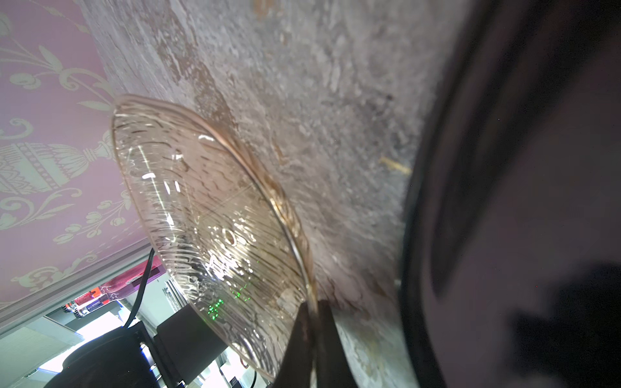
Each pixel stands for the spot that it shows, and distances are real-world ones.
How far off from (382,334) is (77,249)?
0.592 meters

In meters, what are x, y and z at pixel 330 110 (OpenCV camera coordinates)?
(0.005, -0.019, 0.055)

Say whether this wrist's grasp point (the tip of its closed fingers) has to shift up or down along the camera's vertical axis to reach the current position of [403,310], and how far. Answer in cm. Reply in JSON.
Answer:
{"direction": "up", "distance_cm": 1.7}

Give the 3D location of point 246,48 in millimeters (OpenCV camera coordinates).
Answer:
(-20, -41, 68)

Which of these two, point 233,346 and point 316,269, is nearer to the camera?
point 316,269

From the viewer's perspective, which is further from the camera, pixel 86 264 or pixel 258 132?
pixel 86 264

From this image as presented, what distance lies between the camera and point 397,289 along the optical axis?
0.062 meters

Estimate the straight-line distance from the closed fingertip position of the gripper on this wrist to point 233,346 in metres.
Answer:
0.119

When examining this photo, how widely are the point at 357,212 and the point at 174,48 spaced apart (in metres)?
0.112

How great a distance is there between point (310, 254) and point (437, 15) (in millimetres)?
76

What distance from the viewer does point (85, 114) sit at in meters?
0.311

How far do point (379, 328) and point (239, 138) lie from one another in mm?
87

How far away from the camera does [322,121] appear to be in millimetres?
58

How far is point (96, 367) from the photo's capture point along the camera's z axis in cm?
17.7

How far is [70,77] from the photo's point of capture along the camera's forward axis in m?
0.279

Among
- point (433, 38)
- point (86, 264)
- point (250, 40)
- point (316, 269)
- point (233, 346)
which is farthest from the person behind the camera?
point (86, 264)

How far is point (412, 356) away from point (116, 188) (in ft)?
1.704

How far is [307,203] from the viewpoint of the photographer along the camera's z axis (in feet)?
0.255

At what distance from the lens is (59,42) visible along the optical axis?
0.841ft

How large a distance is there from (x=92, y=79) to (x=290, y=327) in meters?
0.396

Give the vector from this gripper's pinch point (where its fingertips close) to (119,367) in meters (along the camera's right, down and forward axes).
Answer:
(-0.163, 0.090, 0.089)

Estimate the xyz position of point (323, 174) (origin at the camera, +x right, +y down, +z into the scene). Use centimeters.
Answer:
(0.4, -0.5, 6.6)

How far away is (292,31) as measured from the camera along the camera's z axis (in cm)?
5.4

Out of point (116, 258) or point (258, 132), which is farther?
point (116, 258)

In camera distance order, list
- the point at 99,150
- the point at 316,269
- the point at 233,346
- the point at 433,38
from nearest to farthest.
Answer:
the point at 433,38 → the point at 316,269 → the point at 233,346 → the point at 99,150

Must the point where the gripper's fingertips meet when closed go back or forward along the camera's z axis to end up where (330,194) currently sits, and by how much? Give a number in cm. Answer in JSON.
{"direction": "back", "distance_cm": 2.8}

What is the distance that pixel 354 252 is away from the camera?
7.0 centimetres
